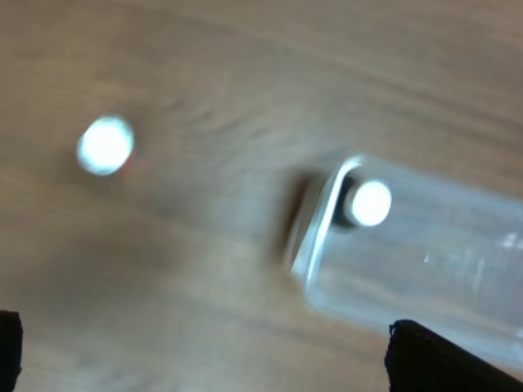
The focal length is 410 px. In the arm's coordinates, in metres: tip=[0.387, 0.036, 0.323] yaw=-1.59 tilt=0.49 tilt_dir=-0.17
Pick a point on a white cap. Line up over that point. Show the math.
White cap: at (105, 145)
Spot straight below the gripper: (177, 229)
Error right in the picture ≈ -0.052 m
Error up in the picture ≈ 0.068 m
Picture right, in the arm's axes = (cos(yaw), sin(yaw)) = (cos(-1.59), sin(-1.59)) = (-0.019, -1.000)
Picture up, in the arm's axes = (-sin(yaw), cos(yaw)) = (1.000, -0.019)
Move = error right · picture right + error up · picture up = -0.052 · (-0.019, -1.000) + 0.068 · (1.000, -0.019) = (0.069, 0.051) m
Goal = tip + move = (0.387, 0.036) + (0.069, 0.051) = (0.456, 0.087) m
Length of the move = √(0.069² + 0.051²) = 0.086 m
Lined up before moving (within 0.02 m)? 0.086 ≥ 0.02, so no
